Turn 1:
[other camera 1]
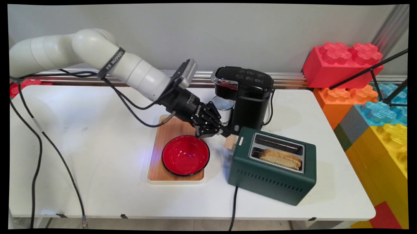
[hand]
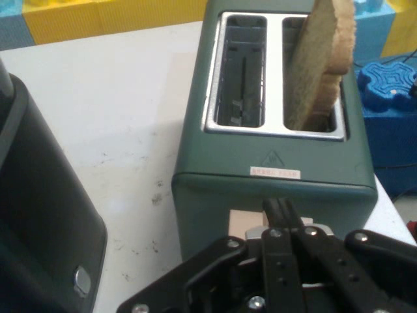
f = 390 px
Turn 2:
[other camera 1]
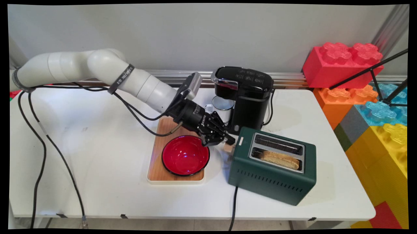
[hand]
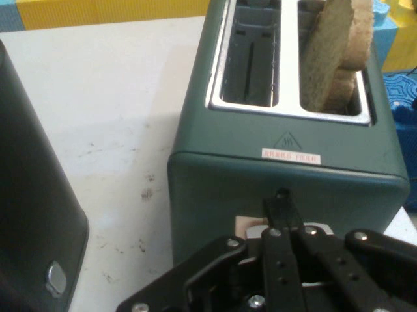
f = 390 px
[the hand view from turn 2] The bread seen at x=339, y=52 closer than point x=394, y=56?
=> Yes.
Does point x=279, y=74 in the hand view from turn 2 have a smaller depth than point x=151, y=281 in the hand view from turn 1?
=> Yes.
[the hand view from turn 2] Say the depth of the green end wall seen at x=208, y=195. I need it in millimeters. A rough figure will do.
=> Approximately 219 millimeters.
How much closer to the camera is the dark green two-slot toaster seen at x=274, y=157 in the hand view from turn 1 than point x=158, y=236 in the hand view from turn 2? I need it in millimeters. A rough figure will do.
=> 97 millimeters.
